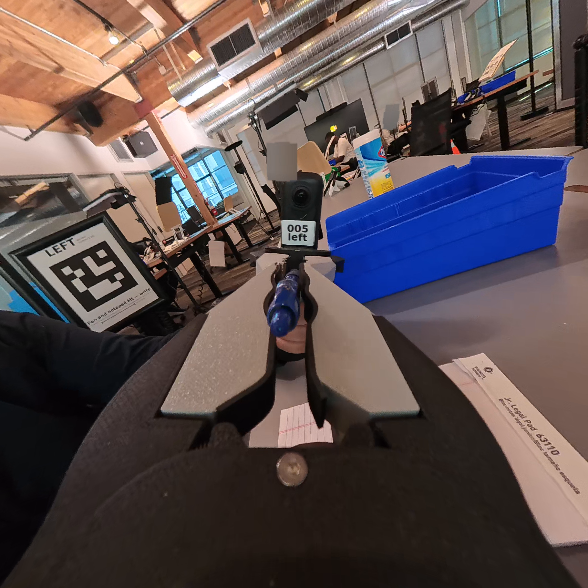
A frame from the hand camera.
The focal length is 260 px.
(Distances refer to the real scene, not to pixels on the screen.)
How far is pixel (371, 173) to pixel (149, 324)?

Roughly 185.1cm.

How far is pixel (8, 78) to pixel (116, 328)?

Roughly 465.1cm.

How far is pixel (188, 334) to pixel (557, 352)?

Roughly 28.4cm.

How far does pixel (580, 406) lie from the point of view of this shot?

18.0cm or so.

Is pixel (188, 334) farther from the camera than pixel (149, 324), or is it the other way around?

Pixel (149, 324) is deeper.

